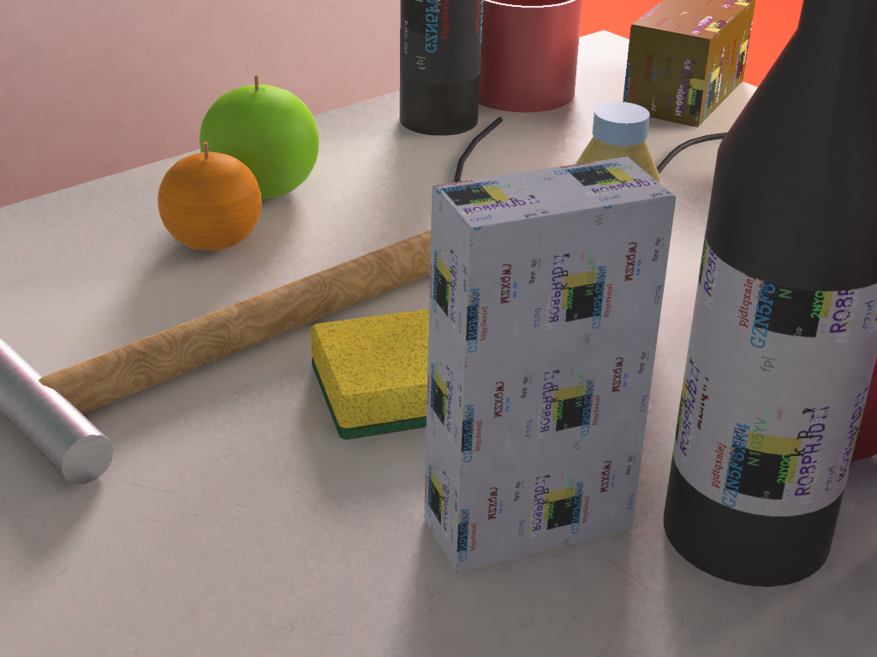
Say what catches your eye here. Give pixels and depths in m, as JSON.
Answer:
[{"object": "hammer", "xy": [182, 352], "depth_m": 0.690}, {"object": "box", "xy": [688, 57], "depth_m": 0.984}]

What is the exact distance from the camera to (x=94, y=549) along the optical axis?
23.13 inches

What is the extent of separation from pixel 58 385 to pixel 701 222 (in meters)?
0.434

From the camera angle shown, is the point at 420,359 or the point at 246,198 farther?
the point at 246,198

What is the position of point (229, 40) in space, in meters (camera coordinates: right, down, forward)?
(-0.187, -0.258, 1.182)

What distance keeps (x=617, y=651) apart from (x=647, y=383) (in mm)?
112

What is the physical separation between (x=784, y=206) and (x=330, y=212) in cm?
43.6

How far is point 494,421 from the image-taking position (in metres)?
0.542

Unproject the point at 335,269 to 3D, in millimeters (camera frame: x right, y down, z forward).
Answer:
(-59, -34, 755)

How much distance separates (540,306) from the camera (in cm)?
52.0

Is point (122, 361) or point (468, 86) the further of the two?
point (468, 86)

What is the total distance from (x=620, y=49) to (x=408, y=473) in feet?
2.046

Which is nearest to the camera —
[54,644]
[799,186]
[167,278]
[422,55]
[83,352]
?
[799,186]

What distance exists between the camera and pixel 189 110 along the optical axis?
1.185 meters

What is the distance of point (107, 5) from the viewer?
42.85 inches

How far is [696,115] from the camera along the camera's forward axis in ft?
3.289

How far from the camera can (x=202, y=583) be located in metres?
0.571

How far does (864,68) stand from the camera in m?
0.472
